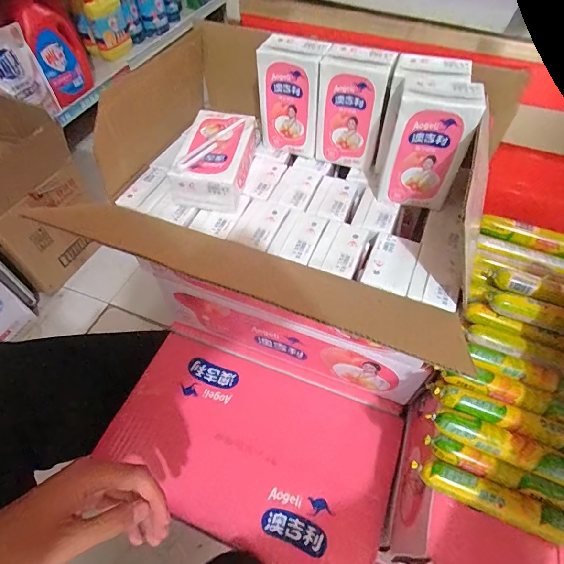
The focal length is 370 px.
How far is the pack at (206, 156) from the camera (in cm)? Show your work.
Edges: (228, 113), (198, 208)
Physical size: about 10.5 cm
Apparent size = sqrt((228 - 198)^2 + (208 - 113)^2) = 100 px
Distance from the camera = focal length * physical size / apparent size = 370 * 10.5 / 100 = 38.9 cm
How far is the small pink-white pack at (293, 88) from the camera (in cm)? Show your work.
Edges: (293, 36), (277, 151)
Physical size: about 12.6 cm
Apparent size = sqrt((293 - 277)^2 + (151 - 36)^2) = 116 px
Distance from the camera = focal length * physical size / apparent size = 370 * 12.6 / 116 = 40.2 cm
